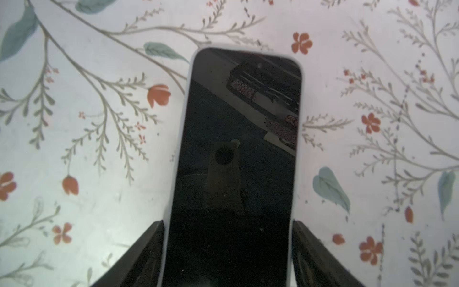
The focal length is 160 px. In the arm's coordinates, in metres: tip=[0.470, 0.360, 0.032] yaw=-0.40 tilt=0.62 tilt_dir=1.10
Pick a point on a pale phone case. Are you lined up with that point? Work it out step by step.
Pale phone case: at (238, 149)
Going straight down, the gripper lands at: (226, 231)
Offset right in the image ≈ 0.007 m
Offset up in the image ≈ 0.045 m
Image right, in the arm's axes = (cos(yaw), sin(yaw)) = (cos(-0.40), sin(-0.40)) = (0.921, -0.389)
Image up, in the arm's axes = (-sin(yaw), cos(yaw)) = (0.389, 0.921)
Move = offset right × image right + offset up × image up = 0.007 × (0.921, -0.389) + 0.045 × (0.389, 0.921) = (0.024, 0.039) m
Target = tip + move = (0.470, 0.360) + (0.024, 0.039) = (0.494, 0.399) m
Distance to move = √(0.024² + 0.039²) = 0.046 m
Lined up (within 0.02 m)? 0.046 ≥ 0.02, so no
